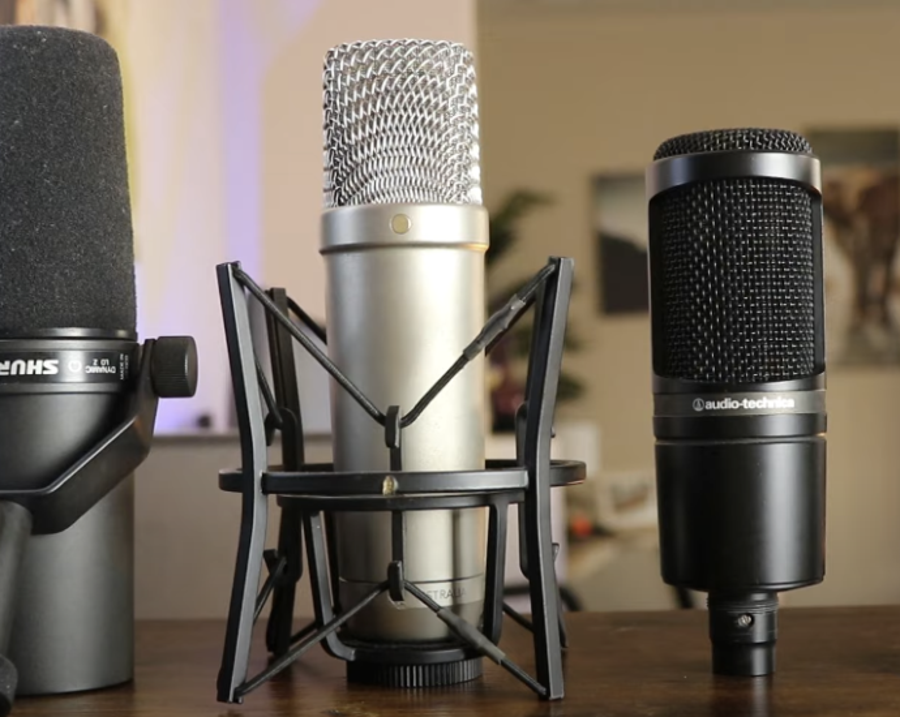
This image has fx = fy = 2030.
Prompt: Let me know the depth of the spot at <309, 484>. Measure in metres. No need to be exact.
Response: I'd say 0.58m.

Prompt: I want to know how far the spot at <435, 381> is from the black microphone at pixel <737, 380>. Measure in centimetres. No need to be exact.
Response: About 9cm, straight-line.

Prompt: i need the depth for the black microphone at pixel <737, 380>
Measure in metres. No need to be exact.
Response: Roughly 0.60m.

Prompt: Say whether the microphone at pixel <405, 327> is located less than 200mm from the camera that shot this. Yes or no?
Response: No.

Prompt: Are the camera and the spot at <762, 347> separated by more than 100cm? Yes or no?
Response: No.

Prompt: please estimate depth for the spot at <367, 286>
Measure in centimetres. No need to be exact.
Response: The camera is 60cm from the spot at <367, 286>.

